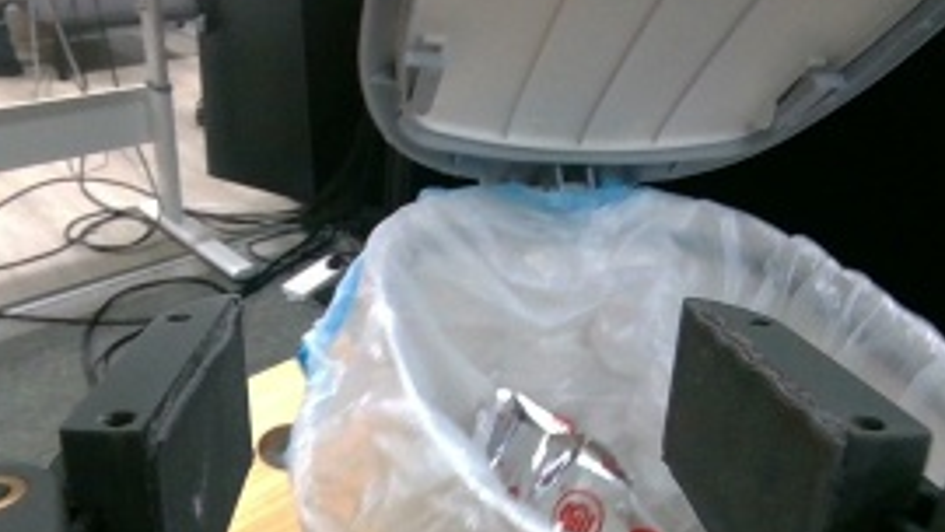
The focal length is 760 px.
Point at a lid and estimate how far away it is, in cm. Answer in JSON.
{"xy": [631, 61], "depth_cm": 27.1}
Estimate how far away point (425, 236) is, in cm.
29.6
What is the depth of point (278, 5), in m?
1.655
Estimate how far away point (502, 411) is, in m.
0.298
